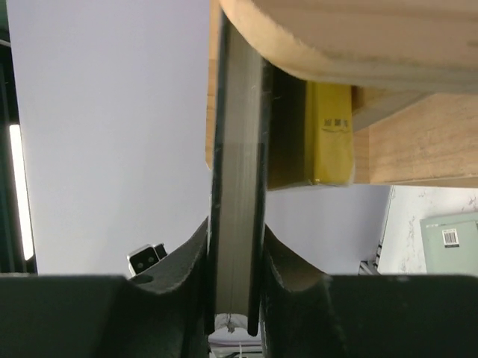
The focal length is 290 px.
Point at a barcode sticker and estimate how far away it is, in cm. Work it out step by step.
Position in the image: (450, 236)
Edges: (448, 228), (452, 247)
Apparent size = √((452 − 448)² + (247 − 228)²) = 19 px
Physical size ≈ 3.4 cm
Depth = focal length × physical size / apparent size = 290 × 3.4 / 19 = 51.9 cm
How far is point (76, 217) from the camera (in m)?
0.755
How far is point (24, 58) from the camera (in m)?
0.649
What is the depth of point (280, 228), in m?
0.824
